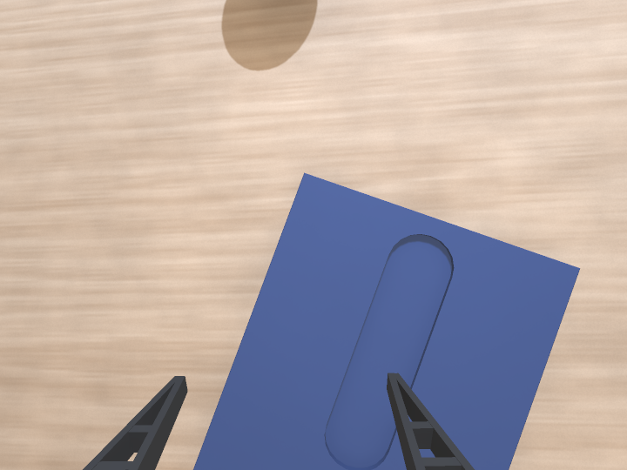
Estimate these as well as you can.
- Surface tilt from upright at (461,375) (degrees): 90°
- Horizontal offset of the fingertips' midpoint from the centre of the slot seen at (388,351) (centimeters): 4.2 cm
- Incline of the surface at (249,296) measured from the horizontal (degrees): 0°
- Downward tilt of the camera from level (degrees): 83°
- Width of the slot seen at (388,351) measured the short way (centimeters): 3.5 cm
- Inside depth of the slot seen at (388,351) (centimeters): 0.4 cm
